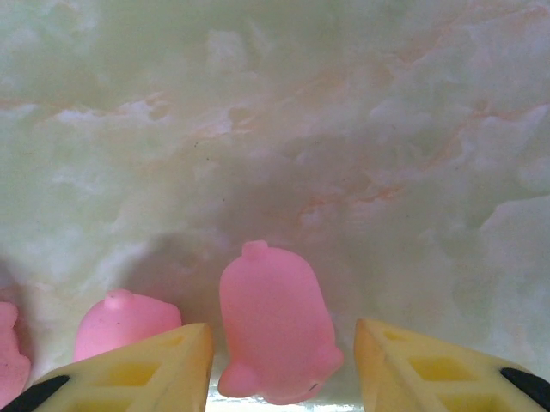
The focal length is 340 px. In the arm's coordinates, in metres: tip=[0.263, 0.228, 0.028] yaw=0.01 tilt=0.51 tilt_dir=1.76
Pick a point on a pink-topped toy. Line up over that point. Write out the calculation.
Pink-topped toy: at (14, 364)
Where the gripper would land: (283, 337)
Error right in the image ≈ -0.088 m
Error up in the image ≈ -0.011 m
Image right, in the arm's axes = (cos(yaw), sin(yaw)) = (cos(0.01), sin(0.01)) = (1.000, 0.010)
Image up, in the arm's axes = (-sin(yaw), cos(yaw)) = (-0.010, 1.000)
Move = error right × image right + error up × image up = -0.088 × (1.000, 0.010) + (-0.011) × (-0.010, 1.000) = (-0.088, -0.012) m
Target = tip + move = (0.263, 0.228) + (-0.088, -0.012) = (0.175, 0.216) m
Length of the move = √((-0.088)² + (-0.012)²) = 0.089 m
Lined up to begin with (within 0.02 m)? 0.089 ≥ 0.02, so no
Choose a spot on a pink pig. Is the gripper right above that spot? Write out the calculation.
Pink pig: at (126, 318)
Where the gripper would land: (283, 337)
Error right in the image ≈ -0.042 m
Error up in the image ≈ 0.007 m
Image right, in the arm's axes = (cos(yaw), sin(yaw)) = (cos(0.01), sin(0.01)) = (1.000, 0.010)
Image up, in the arm's axes = (-sin(yaw), cos(yaw)) = (-0.010, 1.000)
Move = error right × image right + error up × image up = -0.042 × (1.000, 0.010) + 0.007 × (-0.010, 1.000) = (-0.042, 0.007) m
Target = tip + move = (0.263, 0.228) + (-0.042, 0.007) = (0.221, 0.235) m
Length of the move = √((-0.042)² + 0.007²) = 0.043 m
Lined up (within 0.02 m)? 0.043 ≥ 0.02, so no
